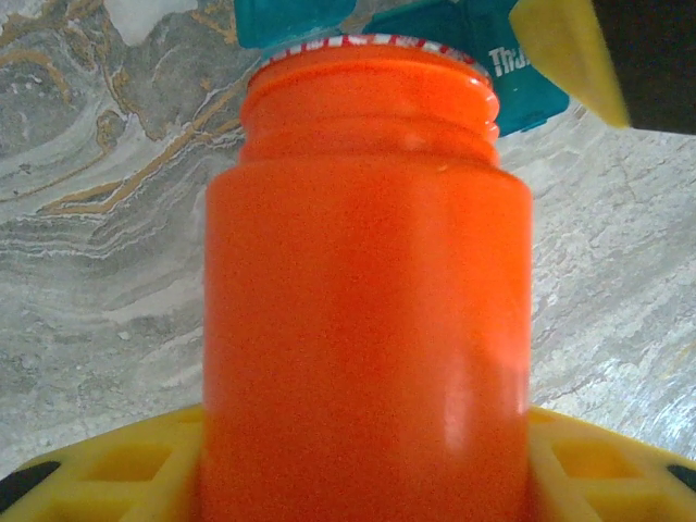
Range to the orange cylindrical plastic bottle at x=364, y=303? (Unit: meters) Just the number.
0.052
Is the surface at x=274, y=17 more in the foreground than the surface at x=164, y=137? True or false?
true
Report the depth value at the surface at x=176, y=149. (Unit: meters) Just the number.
0.117
